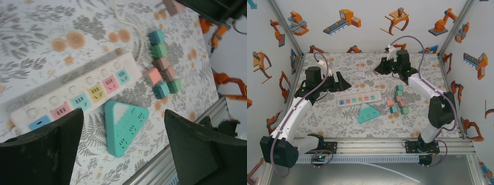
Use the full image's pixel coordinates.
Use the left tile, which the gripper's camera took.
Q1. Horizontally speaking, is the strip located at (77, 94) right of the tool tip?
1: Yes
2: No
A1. 2: No

